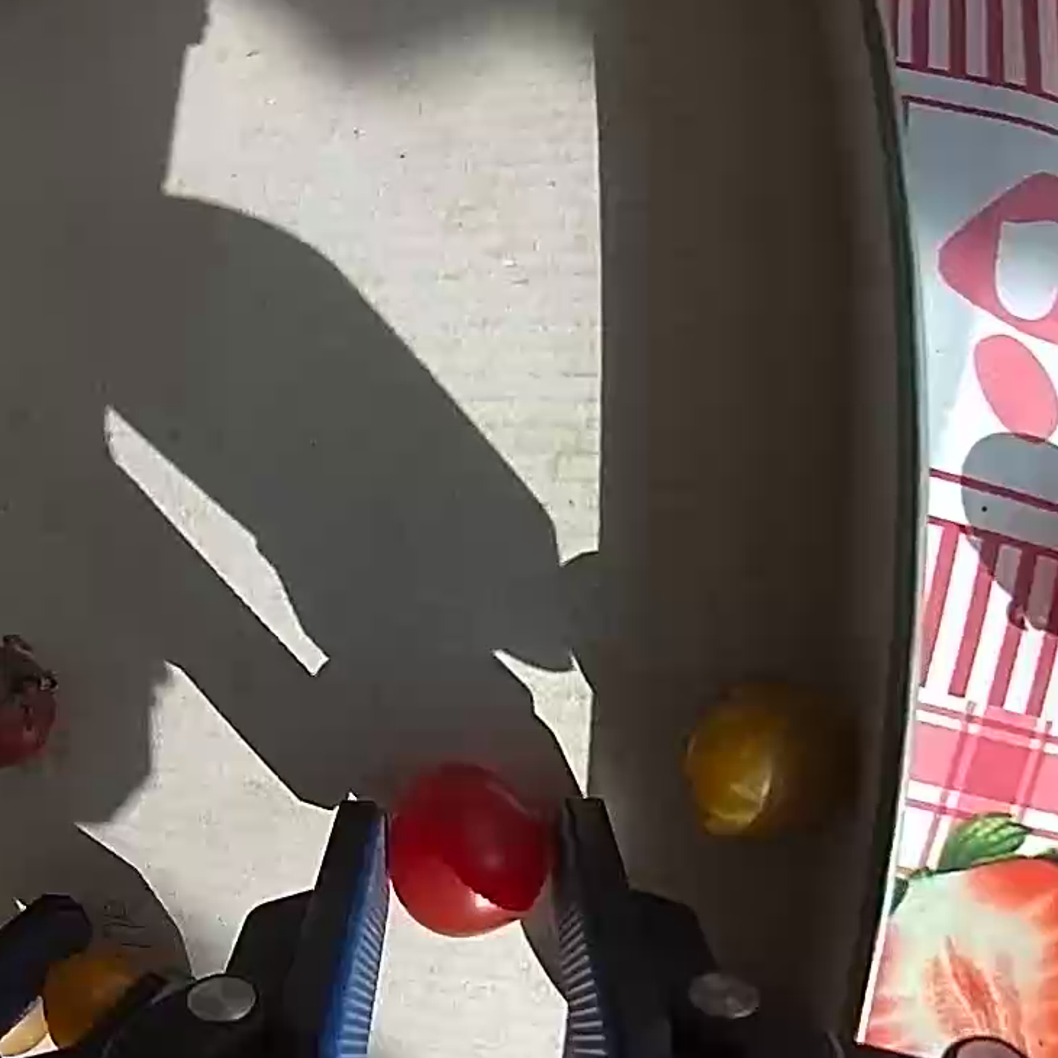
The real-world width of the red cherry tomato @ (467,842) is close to one inch.
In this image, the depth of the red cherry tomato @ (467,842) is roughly five inches.
